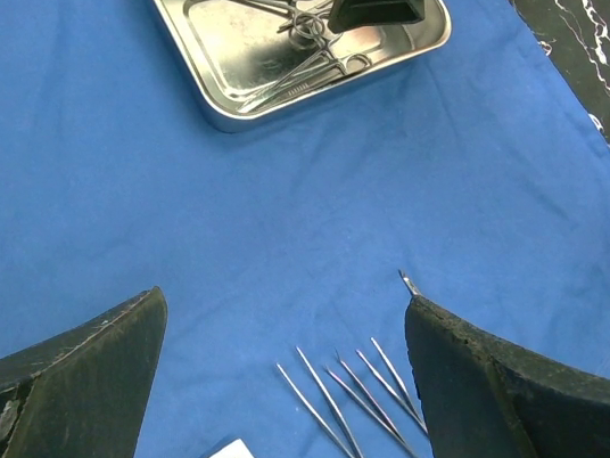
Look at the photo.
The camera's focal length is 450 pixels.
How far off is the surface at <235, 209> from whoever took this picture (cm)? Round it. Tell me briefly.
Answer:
Somewhere near 34 cm.
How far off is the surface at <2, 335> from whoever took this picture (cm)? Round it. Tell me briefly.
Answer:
Somewhere near 27 cm.
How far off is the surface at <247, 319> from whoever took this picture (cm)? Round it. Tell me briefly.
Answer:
Somewhere near 33 cm.
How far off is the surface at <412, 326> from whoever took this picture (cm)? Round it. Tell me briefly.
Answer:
Somewhere near 14 cm.
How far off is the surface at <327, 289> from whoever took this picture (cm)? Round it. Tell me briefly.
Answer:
Somewhere near 36 cm.
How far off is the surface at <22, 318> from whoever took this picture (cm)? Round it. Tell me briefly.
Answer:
Somewhere near 28 cm.
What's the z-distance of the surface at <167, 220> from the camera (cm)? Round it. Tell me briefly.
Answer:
Roughly 33 cm from the viewpoint.
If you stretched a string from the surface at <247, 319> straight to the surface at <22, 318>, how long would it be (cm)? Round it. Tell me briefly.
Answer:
The distance is about 15 cm.
